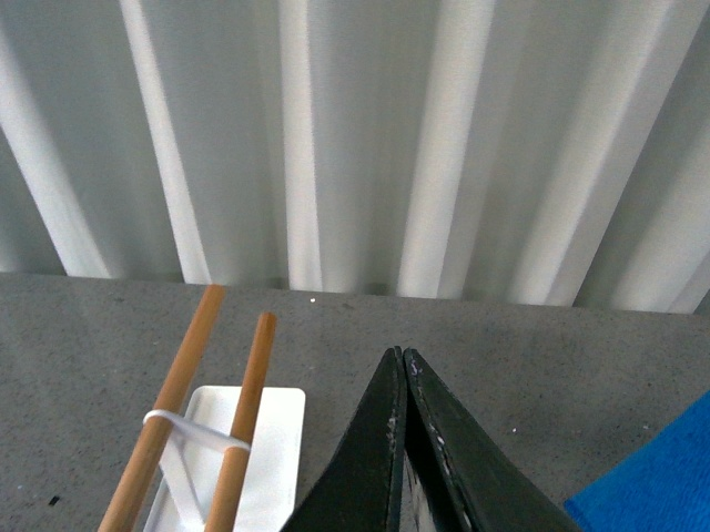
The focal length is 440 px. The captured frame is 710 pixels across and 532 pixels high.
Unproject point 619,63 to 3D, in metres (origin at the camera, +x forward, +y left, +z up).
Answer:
(0.408, -0.247, 0.195)

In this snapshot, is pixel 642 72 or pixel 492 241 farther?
pixel 492 241

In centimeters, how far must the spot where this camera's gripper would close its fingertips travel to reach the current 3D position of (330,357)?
39.6

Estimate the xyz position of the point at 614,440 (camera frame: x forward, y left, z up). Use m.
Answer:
(0.416, -0.246, -0.159)

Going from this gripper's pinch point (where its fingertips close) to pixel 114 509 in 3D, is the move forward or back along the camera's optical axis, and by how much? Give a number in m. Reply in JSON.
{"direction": "forward", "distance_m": 0.099}

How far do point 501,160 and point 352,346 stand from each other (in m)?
0.269

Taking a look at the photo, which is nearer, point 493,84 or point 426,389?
point 426,389

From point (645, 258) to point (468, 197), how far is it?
252mm

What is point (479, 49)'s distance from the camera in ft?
1.307

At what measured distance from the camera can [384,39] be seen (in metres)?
0.419

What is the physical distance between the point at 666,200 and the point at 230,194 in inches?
20.04

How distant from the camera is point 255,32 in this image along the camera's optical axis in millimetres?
438

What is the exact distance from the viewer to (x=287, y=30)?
0.396 metres

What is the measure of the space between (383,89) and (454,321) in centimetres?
28.5

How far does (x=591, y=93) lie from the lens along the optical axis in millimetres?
436

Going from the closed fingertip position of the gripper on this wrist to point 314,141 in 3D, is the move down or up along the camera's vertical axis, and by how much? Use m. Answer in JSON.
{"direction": "up", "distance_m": 0.153}

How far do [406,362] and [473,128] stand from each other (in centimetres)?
41.1

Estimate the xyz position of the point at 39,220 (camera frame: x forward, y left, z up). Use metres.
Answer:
(0.580, 0.417, 0.070)

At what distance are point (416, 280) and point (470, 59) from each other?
10.54 inches

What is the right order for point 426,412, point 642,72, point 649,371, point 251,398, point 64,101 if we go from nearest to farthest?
point 426,412, point 251,398, point 642,72, point 64,101, point 649,371

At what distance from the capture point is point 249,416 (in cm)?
27.5

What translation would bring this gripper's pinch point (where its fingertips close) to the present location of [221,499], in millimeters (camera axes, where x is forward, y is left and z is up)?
(130, 79, -98)

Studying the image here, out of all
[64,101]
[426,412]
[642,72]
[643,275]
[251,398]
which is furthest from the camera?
[643,275]

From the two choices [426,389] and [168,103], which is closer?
[426,389]

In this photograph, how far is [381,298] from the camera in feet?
1.925

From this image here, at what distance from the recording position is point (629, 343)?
534 millimetres

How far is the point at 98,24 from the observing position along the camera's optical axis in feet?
1.415
